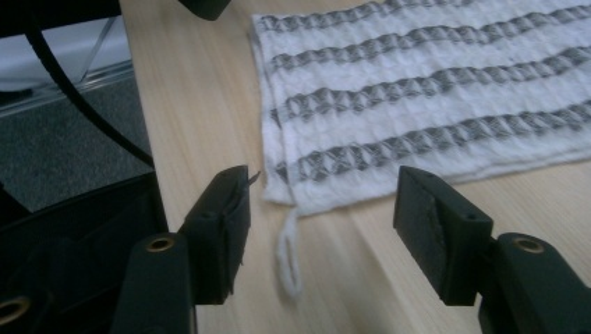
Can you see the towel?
Yes.
